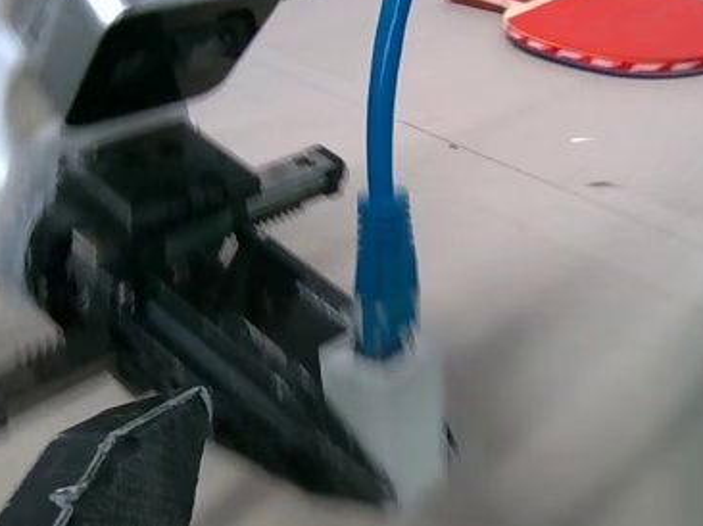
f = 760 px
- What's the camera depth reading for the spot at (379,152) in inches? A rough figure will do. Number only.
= 5
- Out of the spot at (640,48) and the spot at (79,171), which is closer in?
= spot at (79,171)
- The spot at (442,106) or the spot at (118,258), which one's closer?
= spot at (118,258)
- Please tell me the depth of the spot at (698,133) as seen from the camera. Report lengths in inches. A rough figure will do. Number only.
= 15
